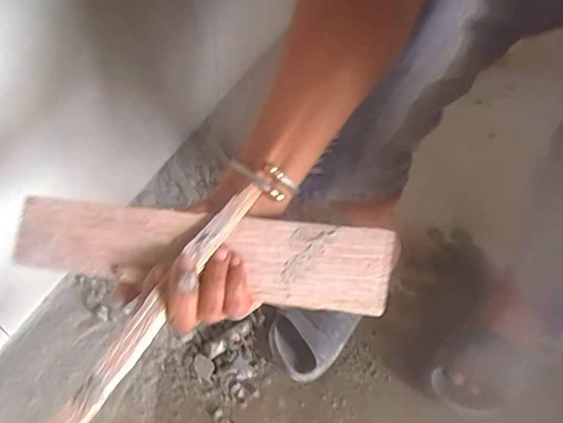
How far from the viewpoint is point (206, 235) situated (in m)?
0.322

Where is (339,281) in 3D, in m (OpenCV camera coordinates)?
(0.041, 0.053, 0.351)

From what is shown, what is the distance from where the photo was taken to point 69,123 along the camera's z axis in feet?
1.941

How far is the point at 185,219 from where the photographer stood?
0.329m

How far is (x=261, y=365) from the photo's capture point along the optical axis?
0.684 metres

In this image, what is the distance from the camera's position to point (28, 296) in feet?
2.095

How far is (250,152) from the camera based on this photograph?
0.364 m

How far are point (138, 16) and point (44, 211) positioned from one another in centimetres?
43.4

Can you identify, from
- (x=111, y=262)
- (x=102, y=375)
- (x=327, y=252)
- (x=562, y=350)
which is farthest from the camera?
(x=562, y=350)

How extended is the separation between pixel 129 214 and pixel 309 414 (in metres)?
0.468

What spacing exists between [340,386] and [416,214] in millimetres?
335

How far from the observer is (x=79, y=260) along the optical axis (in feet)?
1.006

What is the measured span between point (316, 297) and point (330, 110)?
138mm

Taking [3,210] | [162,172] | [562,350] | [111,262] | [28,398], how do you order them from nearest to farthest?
1. [111,262]
2. [3,210]
3. [28,398]
4. [562,350]
5. [162,172]

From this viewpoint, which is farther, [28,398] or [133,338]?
[28,398]

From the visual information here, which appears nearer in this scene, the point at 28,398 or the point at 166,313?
the point at 166,313

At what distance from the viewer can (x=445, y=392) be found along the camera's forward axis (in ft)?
2.226

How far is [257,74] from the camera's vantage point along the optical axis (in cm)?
105.5

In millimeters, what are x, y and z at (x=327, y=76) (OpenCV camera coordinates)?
(30, -95, 350)

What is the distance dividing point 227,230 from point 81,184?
1.425ft

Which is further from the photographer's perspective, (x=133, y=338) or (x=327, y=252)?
(x=327, y=252)

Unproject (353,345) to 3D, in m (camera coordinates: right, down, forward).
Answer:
(0.107, 0.208, 0.721)

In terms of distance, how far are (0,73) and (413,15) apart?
402 mm
